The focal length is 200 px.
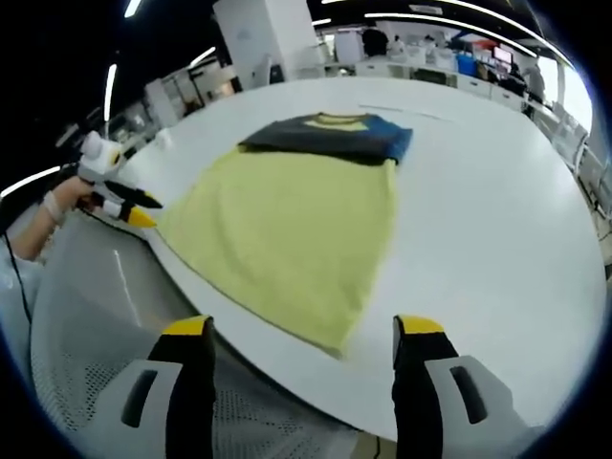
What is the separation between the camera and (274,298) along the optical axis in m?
0.17

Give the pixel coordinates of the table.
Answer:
(497,220)

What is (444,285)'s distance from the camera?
14.0 cm

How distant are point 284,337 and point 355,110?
1.704 ft

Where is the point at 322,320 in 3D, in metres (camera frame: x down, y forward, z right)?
(0.072, 0.150, 0.016)

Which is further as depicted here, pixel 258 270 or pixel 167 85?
pixel 167 85

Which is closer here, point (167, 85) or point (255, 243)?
point (255, 243)

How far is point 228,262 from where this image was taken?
212mm

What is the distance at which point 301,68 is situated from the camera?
7.231 feet

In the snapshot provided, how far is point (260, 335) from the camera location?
0.502ft

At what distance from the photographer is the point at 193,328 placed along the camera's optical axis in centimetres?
8.4

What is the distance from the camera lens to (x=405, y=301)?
0.14 metres

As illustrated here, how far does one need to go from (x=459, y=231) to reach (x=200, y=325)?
237mm

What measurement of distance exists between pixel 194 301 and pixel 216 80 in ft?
21.90

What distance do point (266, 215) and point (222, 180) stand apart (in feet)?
0.51

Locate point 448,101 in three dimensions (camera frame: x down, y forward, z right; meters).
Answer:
(-0.430, 0.442, 0.486)

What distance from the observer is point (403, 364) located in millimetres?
67

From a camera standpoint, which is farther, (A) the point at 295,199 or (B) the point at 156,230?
(B) the point at 156,230

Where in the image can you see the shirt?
(287,225)
